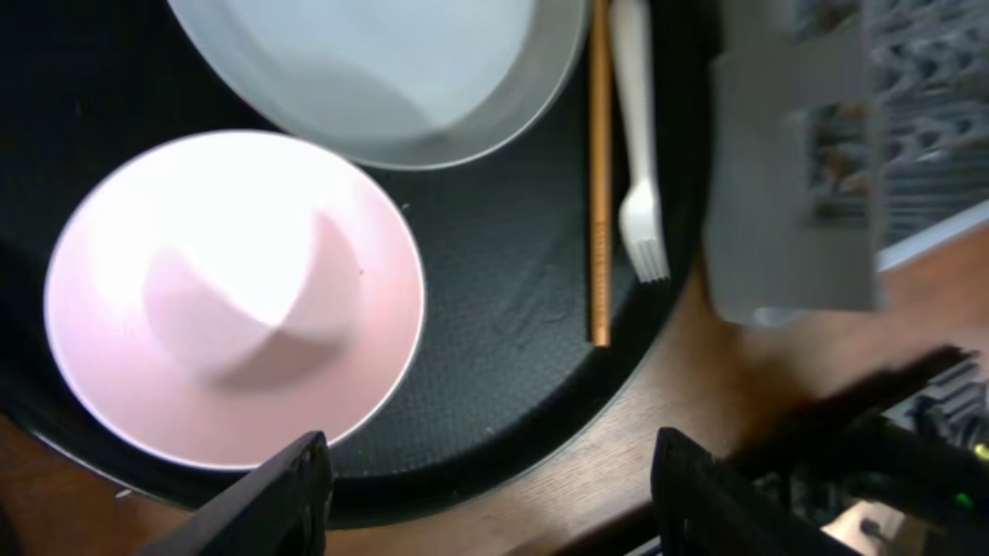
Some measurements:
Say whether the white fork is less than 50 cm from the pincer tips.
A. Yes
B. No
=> A
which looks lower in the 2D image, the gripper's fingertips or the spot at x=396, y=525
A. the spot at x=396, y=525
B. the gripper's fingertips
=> A
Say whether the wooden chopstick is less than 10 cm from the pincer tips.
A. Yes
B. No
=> B
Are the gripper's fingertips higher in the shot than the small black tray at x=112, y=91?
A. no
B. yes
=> A
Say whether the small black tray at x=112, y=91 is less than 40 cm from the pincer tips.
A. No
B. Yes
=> B
